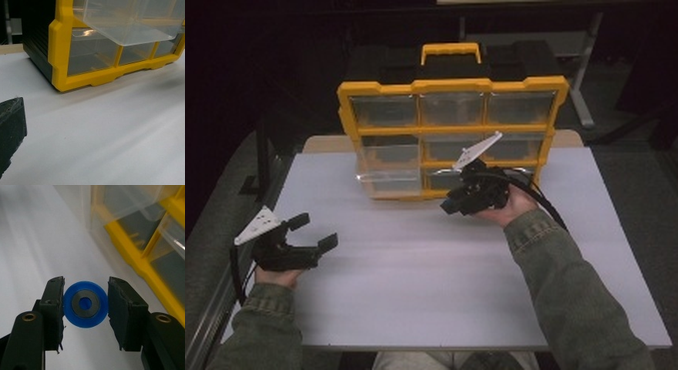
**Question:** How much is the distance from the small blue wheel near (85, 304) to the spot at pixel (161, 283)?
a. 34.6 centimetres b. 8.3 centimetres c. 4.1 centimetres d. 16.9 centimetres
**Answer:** d. 16.9 centimetres

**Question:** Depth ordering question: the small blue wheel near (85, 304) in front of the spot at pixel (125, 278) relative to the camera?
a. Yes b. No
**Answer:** a. Yes

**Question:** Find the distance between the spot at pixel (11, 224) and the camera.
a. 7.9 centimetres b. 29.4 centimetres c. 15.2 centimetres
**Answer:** b. 29.4 centimetres

